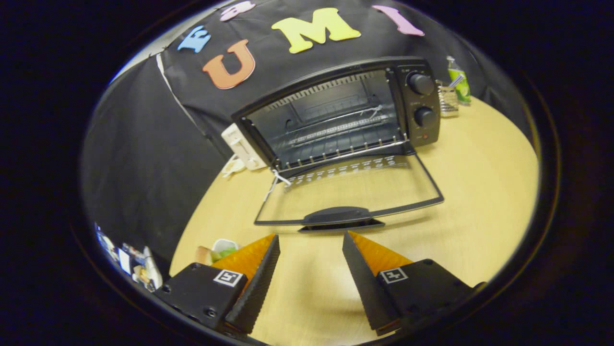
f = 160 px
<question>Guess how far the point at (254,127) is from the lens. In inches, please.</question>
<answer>9.8 in</answer>
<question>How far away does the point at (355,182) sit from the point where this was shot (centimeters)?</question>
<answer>25.3 cm</answer>
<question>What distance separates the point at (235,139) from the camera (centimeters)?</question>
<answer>35.0 cm</answer>
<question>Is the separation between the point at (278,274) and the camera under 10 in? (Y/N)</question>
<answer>Y</answer>
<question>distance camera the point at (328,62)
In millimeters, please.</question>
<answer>474 mm</answer>
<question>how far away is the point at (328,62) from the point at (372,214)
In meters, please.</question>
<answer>0.679 m</answer>
